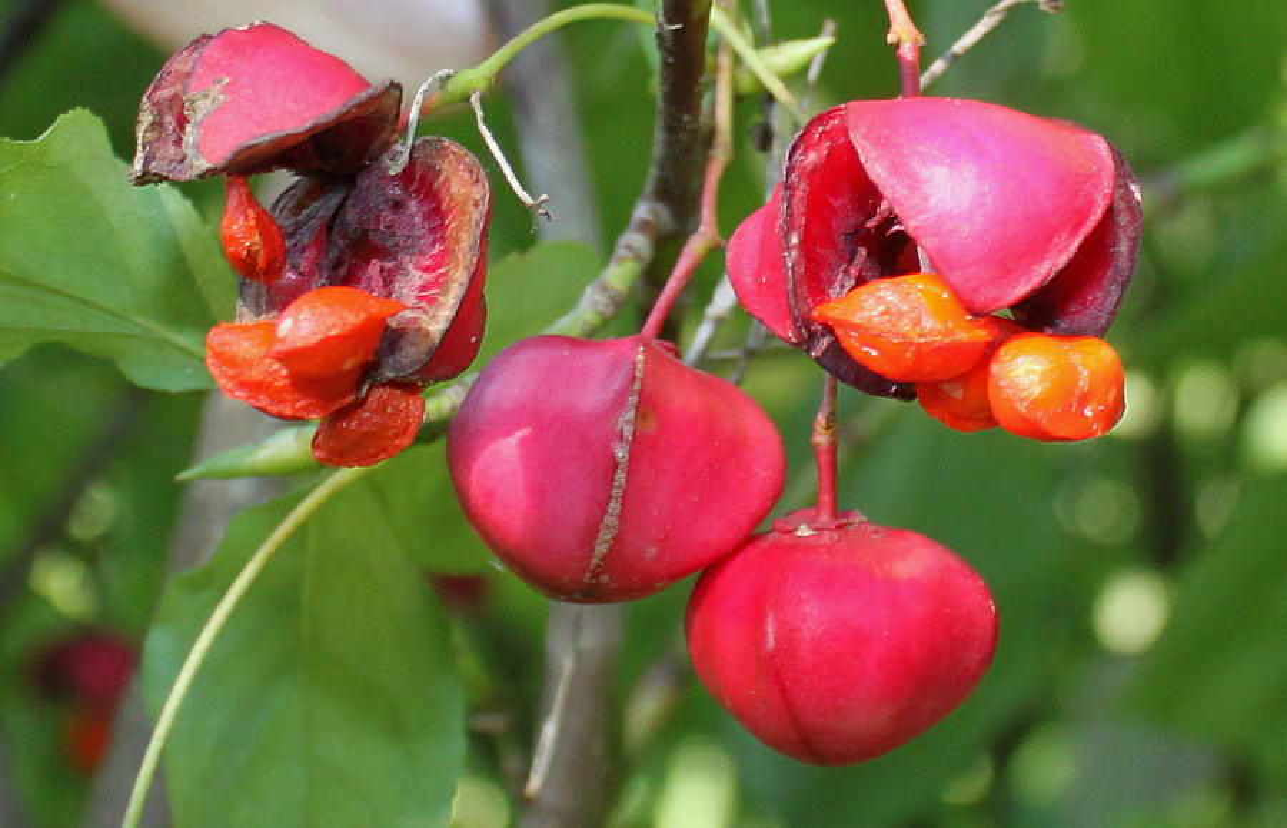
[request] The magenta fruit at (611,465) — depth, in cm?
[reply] Its depth is about 8.8 centimetres.
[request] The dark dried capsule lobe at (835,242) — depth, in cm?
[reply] Its depth is about 8.8 centimetres.
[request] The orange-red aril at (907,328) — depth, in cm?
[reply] Its depth is about 8.2 centimetres.
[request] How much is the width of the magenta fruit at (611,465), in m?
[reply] Around 0.014 metres across.
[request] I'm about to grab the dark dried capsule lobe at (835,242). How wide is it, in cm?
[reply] It's about 0.5 centimetres across.
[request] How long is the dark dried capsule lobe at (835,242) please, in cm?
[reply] Somewhere around 1.1 centimetres.
